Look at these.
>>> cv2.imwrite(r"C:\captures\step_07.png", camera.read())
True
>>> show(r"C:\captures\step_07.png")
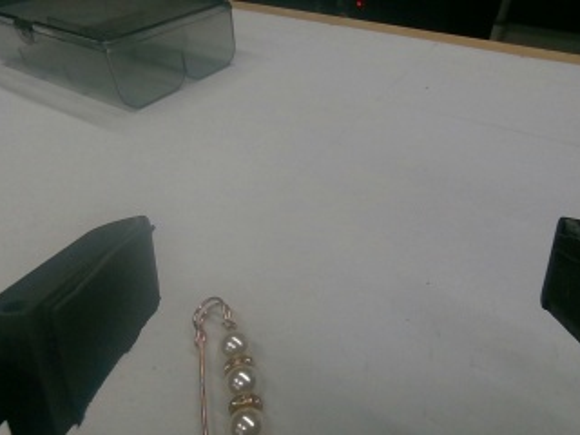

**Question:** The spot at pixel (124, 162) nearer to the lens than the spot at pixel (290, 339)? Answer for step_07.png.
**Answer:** Nope

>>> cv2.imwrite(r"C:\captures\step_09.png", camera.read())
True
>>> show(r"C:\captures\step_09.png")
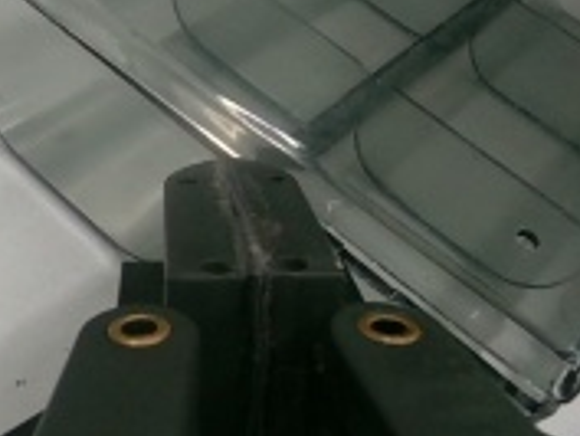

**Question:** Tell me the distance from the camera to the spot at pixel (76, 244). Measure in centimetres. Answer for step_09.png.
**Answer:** Somewhere near 15 centimeters.

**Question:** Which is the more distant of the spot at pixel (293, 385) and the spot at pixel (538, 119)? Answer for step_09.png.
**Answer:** Farther: the spot at pixel (538, 119)

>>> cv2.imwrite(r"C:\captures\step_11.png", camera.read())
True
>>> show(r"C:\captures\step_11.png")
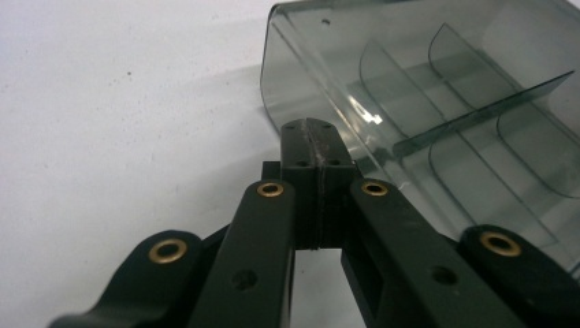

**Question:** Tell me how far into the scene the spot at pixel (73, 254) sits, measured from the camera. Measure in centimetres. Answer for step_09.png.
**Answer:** Somewhere near 14 centimeters.

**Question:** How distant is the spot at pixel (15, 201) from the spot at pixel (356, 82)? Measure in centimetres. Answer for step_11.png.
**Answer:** Estimated: 16 centimeters.

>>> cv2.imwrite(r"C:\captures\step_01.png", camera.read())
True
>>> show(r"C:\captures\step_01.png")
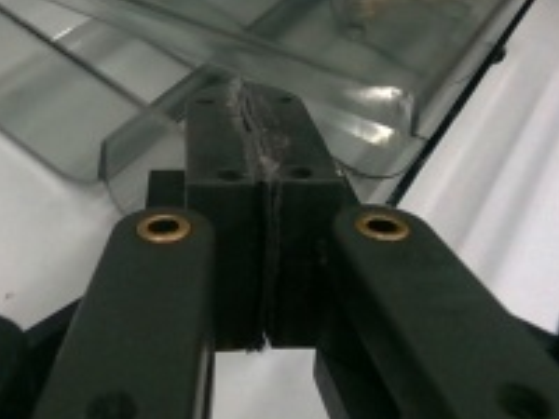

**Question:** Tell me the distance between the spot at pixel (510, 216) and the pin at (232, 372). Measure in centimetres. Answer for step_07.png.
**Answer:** Best guess: 15 centimeters.

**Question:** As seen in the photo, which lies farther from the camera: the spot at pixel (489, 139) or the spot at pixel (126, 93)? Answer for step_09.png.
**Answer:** the spot at pixel (489, 139)

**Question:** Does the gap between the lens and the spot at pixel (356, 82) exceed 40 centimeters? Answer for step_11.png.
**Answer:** Nope

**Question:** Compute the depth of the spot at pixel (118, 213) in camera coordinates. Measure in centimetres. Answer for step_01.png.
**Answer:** That's 16 centimeters.

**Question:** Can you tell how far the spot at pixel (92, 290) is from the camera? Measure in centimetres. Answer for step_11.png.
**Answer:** It's 10 centimeters away.

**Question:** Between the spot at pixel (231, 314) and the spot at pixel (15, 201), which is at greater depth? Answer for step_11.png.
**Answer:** Probably the spot at pixel (15, 201).

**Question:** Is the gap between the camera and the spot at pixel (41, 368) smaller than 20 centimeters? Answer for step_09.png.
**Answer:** Yep

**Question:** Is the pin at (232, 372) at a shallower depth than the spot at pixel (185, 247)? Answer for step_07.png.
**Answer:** Yep

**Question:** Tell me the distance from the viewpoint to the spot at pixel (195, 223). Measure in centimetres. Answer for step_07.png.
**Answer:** Roughly 20 centimeters.

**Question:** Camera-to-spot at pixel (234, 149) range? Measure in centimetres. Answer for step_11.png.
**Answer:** Estimated at 13 centimeters.

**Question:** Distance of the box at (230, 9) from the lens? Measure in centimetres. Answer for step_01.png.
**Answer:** Estimated at 22 centimeters.

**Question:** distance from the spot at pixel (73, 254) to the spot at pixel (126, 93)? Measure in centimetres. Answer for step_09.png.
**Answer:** Best guess: 4 centimeters.

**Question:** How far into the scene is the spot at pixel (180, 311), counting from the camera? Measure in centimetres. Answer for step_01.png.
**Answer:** The depth is 6 centimeters.

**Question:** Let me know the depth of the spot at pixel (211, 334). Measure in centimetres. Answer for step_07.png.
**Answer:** 15 centimeters, roughly.

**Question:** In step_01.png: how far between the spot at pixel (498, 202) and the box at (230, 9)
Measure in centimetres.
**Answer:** About 11 centimeters.

